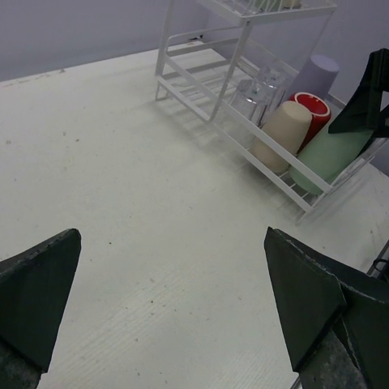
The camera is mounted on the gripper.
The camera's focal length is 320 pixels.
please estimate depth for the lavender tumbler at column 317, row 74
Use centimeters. 59.3
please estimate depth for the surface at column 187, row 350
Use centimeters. 37.9
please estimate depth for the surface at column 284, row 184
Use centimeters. 53.9
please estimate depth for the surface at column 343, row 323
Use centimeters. 8.5
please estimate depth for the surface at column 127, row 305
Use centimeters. 39.3
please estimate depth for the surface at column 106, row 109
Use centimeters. 61.9
